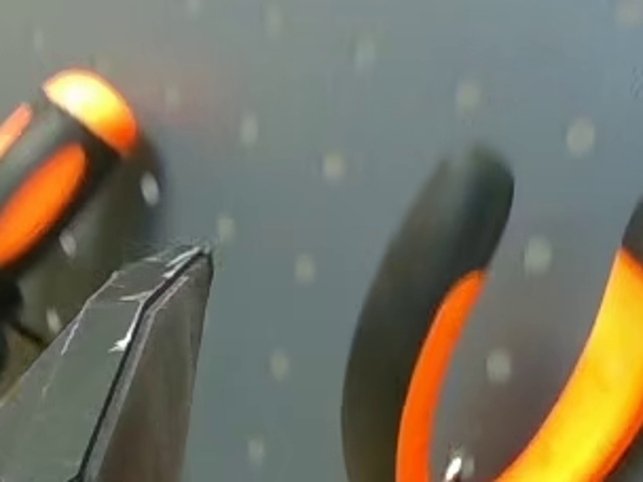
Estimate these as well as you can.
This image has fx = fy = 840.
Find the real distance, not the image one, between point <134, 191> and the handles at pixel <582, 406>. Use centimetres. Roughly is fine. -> 12 centimetres
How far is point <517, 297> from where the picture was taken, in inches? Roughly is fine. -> Around 7 inches.
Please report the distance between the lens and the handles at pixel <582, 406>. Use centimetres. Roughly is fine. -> The handles at pixel <582, 406> sits about 15 centimetres away.
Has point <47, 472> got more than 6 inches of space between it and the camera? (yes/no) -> No
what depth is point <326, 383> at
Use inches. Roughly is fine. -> It's roughly 8 inches from the lens.
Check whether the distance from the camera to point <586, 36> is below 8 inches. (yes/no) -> Yes
